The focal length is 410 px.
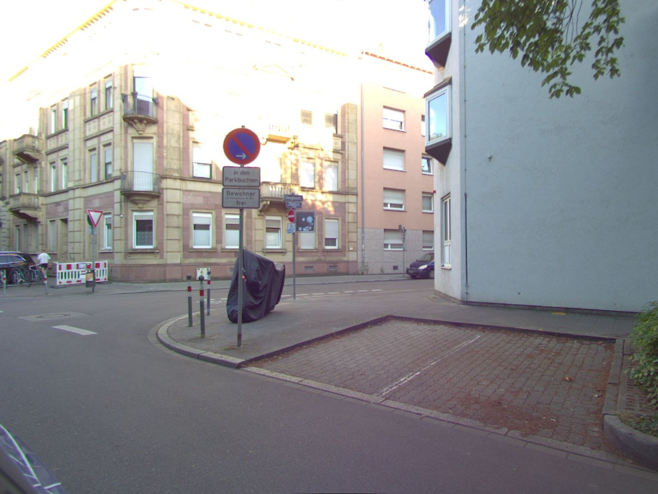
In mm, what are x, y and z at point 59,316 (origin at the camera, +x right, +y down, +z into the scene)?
(-6628, 1670, 10416)

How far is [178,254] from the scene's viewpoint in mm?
20889

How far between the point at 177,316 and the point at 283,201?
4713 mm

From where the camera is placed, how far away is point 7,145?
31.1m

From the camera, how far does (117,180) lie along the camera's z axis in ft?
68.3

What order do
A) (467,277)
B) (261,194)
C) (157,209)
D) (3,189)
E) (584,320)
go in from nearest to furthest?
(261,194) < (584,320) < (467,277) < (157,209) < (3,189)

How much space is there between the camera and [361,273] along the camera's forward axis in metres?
26.5

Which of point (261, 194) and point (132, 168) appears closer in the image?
point (261, 194)

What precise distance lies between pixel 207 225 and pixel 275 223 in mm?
3760

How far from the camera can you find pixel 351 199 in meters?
26.1

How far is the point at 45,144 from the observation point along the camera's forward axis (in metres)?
26.9

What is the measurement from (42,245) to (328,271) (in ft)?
60.0

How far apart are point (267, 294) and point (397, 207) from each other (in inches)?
824

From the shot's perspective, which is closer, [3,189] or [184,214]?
[184,214]

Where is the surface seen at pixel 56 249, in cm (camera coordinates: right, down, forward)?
(-1662, 14, 2574)

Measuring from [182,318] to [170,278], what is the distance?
11.5 meters

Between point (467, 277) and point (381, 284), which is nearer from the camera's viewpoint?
point (467, 277)

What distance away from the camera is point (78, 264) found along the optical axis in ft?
77.0

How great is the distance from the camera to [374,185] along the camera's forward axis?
27114mm

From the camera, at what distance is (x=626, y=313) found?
8.17 metres

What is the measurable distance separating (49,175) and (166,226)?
1178 cm

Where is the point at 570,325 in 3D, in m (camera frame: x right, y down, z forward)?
(4.58, 1.43, 7.60)

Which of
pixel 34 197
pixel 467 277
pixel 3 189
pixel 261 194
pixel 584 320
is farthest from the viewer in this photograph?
pixel 3 189
